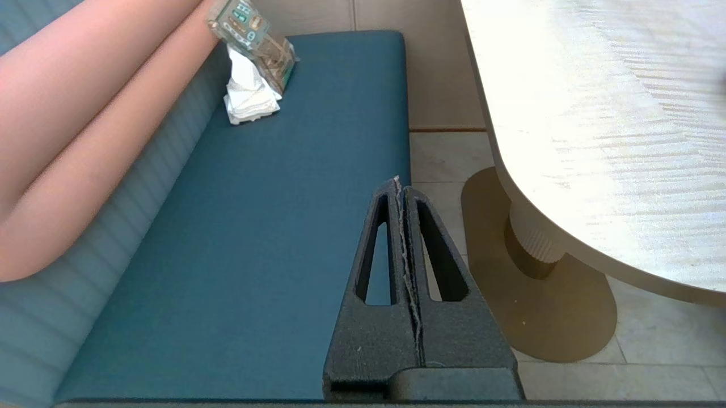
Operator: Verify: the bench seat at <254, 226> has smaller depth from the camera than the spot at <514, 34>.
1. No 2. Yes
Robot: 1
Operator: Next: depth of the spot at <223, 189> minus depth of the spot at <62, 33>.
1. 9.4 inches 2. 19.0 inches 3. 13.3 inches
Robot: 1
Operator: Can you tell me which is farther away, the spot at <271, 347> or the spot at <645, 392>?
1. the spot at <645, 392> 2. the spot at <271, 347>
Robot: 1
